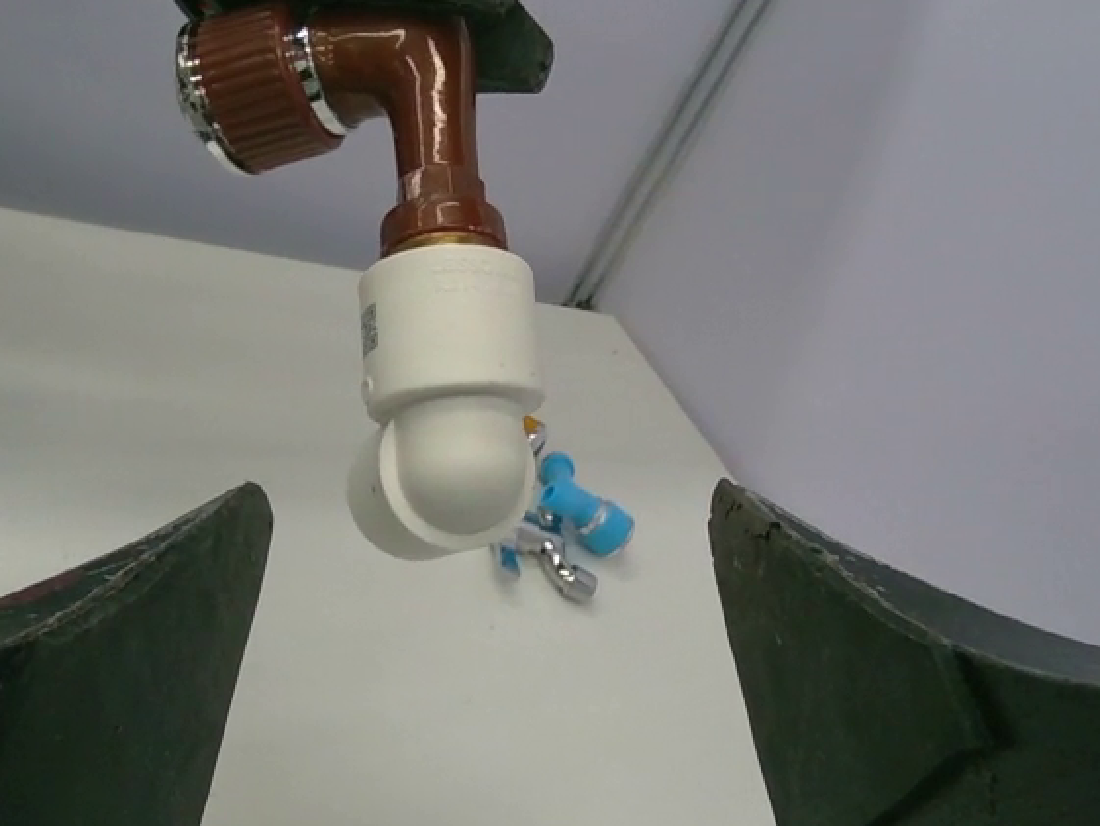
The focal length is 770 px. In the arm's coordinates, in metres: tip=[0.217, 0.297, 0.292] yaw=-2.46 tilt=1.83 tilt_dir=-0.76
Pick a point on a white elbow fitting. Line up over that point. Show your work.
White elbow fitting: at (442, 483)
Where the gripper would land: (490, 506)
Offset right in the picture: about -0.012 m
Offset up in the picture: about -0.003 m
Picture right, in the arm's axes = (cos(yaw), sin(yaw)) = (cos(-2.46), sin(-2.46)) = (-0.777, -0.630)
Picture up, in the arm's axes = (-sin(yaw), cos(yaw)) = (0.630, -0.777)
Move = offset right * picture right + offset up * picture up = -0.012 * (-0.777, -0.630) + (-0.003) * (0.630, -0.777) = (0.007, 0.010) m
Target = tip + move = (0.217, 0.297) + (0.007, 0.010) = (0.224, 0.307) m
Distance to move = sqrt(0.007^2 + 0.010^2) = 0.012 m
Lined up before the move (within 0.02 m)? 0.012 < 0.02, so yes
